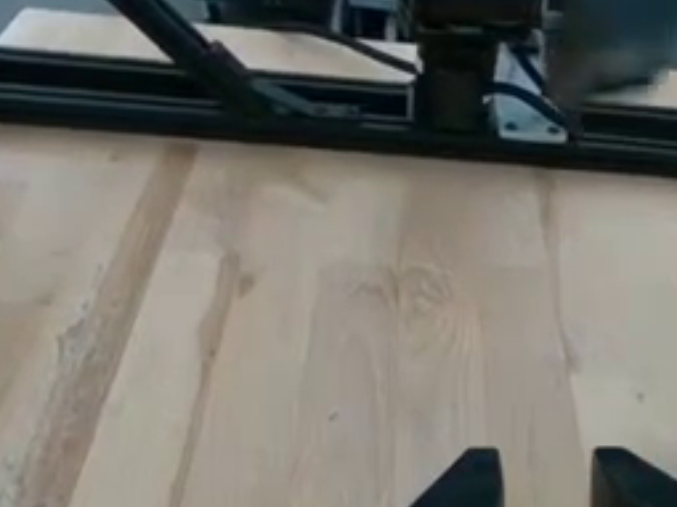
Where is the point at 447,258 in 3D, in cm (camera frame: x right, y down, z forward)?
(6.8, 0.3, 52.6)

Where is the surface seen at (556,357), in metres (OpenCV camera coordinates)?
(0.120, 0.057, 0.456)

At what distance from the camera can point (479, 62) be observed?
0.590m

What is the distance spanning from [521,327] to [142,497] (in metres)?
0.222

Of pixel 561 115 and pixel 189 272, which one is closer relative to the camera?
pixel 189 272

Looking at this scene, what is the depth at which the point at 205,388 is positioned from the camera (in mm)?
435

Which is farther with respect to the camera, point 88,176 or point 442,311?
point 88,176

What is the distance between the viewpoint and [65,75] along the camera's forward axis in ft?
2.151

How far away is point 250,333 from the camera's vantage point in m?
0.468

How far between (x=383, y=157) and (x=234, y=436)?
0.888 ft

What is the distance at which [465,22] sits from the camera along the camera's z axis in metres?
0.554

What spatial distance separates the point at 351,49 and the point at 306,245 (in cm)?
25.6

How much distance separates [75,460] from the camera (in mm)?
398

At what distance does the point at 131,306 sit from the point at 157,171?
0.137 meters

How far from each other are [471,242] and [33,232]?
262 millimetres

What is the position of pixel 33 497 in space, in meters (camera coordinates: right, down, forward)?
(-0.130, 0.106, 0.382)

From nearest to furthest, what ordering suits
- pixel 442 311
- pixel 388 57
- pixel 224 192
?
pixel 442 311, pixel 224 192, pixel 388 57

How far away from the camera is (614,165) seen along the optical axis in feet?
2.002

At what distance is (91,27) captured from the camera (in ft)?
2.434

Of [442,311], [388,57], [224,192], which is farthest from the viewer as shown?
[388,57]

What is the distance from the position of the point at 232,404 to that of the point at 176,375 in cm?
3.5

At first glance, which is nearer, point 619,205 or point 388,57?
point 619,205

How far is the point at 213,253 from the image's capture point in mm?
525
